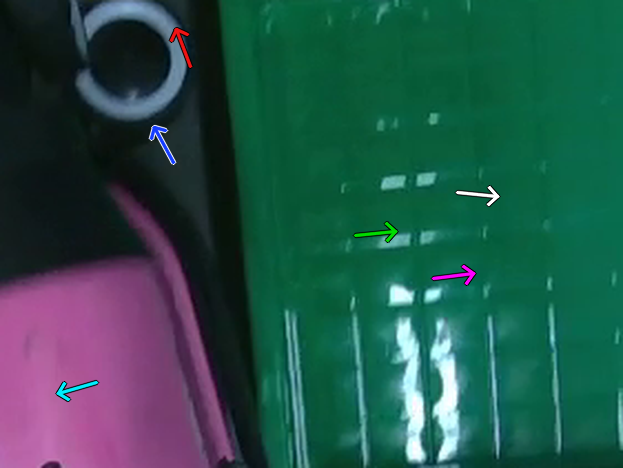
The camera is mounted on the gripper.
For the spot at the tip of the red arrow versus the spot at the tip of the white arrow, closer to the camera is the spot at the tip of the red arrow.
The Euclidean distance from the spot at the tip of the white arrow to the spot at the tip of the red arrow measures 6 inches.
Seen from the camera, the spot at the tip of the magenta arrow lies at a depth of 16 inches.
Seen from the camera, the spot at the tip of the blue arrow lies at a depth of 14 inches.
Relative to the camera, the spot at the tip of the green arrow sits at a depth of 16 inches.
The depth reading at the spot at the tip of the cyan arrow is 7 inches.
